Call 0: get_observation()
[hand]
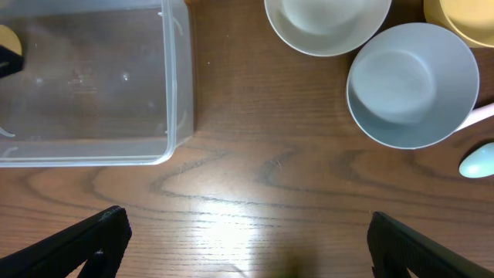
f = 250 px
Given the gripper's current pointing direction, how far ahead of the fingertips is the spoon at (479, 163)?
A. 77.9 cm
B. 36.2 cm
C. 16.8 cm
C
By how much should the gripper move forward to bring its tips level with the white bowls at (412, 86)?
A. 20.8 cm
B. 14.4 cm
A
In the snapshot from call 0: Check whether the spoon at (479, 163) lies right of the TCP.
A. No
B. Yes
B
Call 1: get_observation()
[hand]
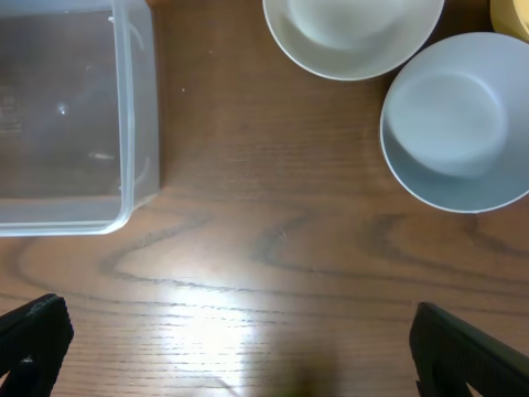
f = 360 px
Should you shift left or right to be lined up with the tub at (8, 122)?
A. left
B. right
A
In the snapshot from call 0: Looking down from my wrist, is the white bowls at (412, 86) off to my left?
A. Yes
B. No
B
